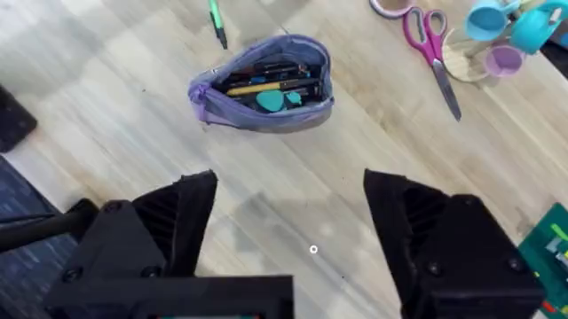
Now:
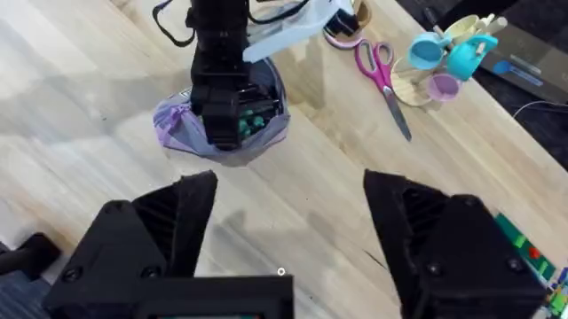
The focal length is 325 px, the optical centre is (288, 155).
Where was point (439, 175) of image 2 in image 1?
[489, 159]
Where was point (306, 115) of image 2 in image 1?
[347, 90]
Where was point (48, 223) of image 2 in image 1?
[93, 190]
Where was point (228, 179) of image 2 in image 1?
[263, 154]
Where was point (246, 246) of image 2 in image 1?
[279, 222]
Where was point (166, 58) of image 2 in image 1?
[203, 27]
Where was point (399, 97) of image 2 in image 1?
[450, 71]
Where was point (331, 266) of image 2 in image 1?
[364, 245]
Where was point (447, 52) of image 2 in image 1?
[512, 21]
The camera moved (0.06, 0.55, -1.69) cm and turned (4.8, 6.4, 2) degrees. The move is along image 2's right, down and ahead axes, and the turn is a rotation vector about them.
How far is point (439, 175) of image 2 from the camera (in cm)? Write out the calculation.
In image 1: (489, 159)
Lens distortion: small
Without the rotation = (489, 159) rotated by (-4.8, -6.4, -2) degrees = (443, 179)
Parallax in x = 443 - 439 = 4 px, too small to triangulate
Depth by eye ≈ 61.9 cm
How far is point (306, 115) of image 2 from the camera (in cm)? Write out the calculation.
In image 1: (347, 90)
Lens distortion: small
Without the rotation = (347, 90) rotated by (-4.8, -6.4, -2) degrees = (308, 117)
Parallax in x = 308 - 306 = 2 px, too small to triangulate
Depth by eye ≈ 57.9 cm
